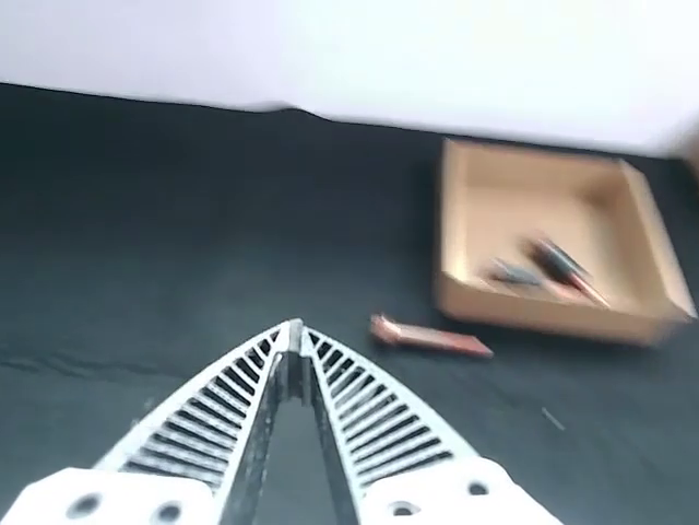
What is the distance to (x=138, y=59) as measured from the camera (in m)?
0.452

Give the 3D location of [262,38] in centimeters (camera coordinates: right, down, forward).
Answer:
(-7.7, -19.6, 43.6)

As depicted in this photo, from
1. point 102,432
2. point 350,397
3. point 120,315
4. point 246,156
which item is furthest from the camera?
point 246,156

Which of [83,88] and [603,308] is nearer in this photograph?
[603,308]

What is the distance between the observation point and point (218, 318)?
1.058ft

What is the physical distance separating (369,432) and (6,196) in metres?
0.398

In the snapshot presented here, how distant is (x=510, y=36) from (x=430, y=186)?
151 mm

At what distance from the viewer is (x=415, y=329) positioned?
1.044ft

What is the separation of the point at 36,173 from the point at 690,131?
593 millimetres

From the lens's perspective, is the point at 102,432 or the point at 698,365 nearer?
the point at 102,432

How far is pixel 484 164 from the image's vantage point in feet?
1.364

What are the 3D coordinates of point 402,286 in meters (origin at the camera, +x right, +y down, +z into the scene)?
(0.037, 0.017, 0.348)

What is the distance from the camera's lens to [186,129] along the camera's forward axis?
1.433ft

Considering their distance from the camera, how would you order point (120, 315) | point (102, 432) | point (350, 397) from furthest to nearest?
1. point (120, 315)
2. point (102, 432)
3. point (350, 397)

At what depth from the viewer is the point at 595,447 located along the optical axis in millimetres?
287

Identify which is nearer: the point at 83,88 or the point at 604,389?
the point at 604,389

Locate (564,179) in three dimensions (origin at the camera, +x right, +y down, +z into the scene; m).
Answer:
(0.179, -0.069, 0.414)

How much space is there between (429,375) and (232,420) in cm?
23.2

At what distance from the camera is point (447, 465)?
3.13 inches

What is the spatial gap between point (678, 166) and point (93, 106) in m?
0.537

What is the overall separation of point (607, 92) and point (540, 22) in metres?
0.102

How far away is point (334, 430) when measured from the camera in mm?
89

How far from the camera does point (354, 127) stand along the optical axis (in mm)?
456
